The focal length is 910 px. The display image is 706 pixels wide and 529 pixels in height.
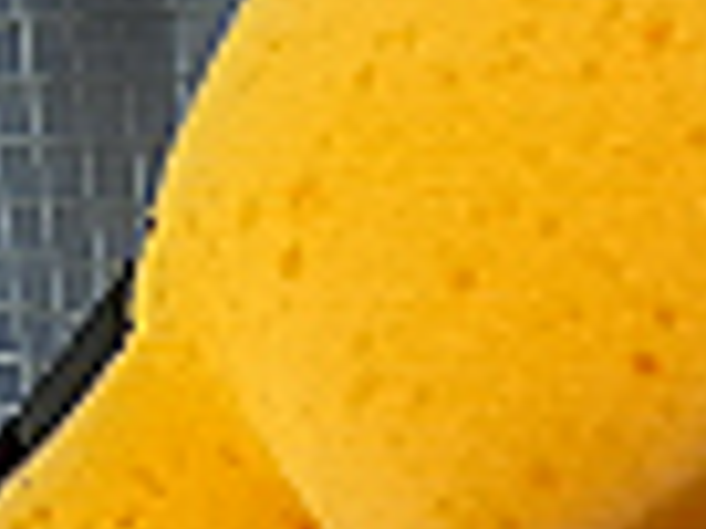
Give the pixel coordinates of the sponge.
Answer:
(607, 160)

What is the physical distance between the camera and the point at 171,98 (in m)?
0.687

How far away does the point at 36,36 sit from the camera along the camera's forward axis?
0.732m

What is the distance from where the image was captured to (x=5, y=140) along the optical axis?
77.6 centimetres

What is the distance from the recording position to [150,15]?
67.8cm

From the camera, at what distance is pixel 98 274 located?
768 mm

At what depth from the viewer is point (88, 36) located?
709 mm

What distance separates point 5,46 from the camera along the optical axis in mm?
750
